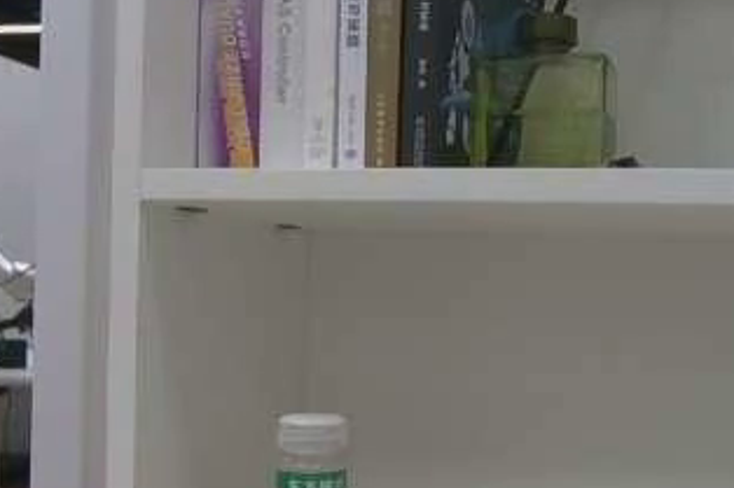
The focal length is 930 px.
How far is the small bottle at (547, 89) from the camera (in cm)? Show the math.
Physical size ≈ 9.0 cm
Edges: (473, 89), (613, 89)
Size in the image = 613 - 473 = 140 px
Depth = focal length · physical size / size in the image = 930 · 9.0 / 140 = 59.8 cm
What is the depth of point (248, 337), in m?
0.658
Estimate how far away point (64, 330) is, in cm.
80.2
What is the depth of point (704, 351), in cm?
69.3
